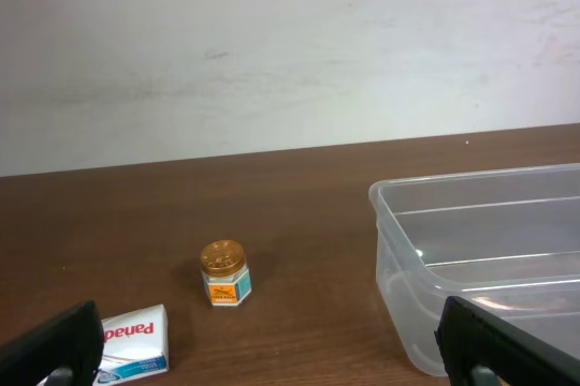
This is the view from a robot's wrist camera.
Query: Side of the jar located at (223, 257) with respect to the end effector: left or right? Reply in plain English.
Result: In this image, the jar located at (223, 257) sits on the gripper's left.
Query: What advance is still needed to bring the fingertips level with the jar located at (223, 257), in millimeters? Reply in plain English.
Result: Ignoring sideways offset, the jar located at (223, 257) is ahead of the fingertips along the gripper's axis by 172mm.
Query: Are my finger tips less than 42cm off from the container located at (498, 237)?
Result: yes
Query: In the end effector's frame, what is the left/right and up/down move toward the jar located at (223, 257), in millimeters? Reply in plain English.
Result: Aligning the claw with the jar located at (223, 257) in the gripper frame takes 43mm to the left and 108mm down.
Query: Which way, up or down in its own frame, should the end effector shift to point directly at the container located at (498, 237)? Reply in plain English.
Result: In gripper coordinates, the vertical direction toward the container located at (498, 237) is down.
